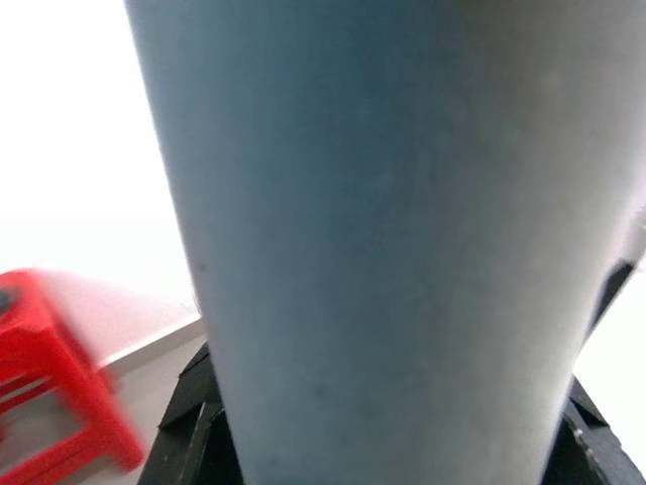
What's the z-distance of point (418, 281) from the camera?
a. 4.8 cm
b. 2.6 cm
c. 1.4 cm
a
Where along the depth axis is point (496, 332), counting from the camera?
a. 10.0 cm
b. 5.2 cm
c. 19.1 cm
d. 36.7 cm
b
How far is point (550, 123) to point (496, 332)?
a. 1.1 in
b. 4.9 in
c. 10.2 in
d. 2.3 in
a
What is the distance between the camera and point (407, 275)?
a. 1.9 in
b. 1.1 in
a
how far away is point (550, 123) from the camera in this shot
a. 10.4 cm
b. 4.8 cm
b
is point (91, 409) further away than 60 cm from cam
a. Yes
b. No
a
